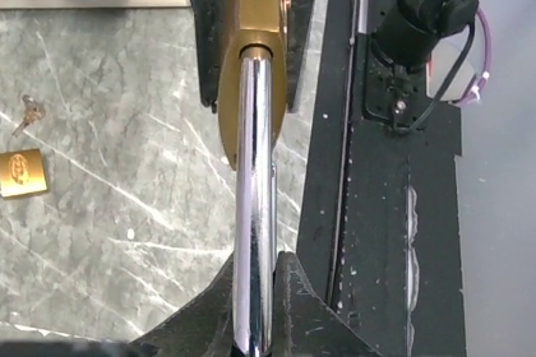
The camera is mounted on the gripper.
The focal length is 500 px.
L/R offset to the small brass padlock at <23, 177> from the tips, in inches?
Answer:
left 7.8in
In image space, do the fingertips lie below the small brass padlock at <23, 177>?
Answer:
yes
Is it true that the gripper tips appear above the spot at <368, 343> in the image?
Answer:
yes
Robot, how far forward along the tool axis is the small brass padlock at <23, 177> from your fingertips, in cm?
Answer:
17.0cm
